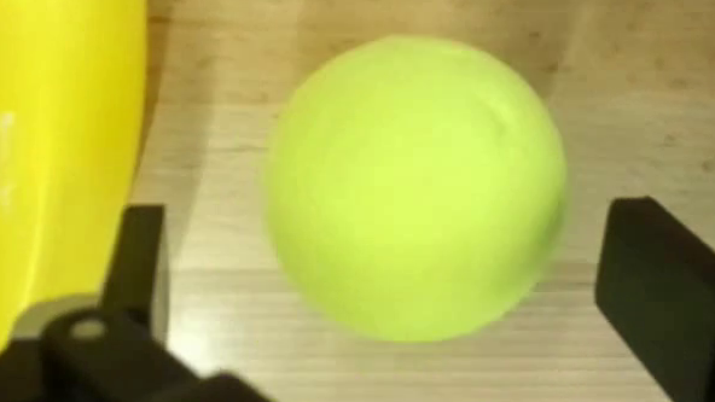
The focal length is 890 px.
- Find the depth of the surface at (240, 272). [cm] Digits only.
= 23.0
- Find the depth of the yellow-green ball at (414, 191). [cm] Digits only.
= 15.7
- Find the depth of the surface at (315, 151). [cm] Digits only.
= 16.0
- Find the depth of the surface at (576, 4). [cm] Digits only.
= 21.4
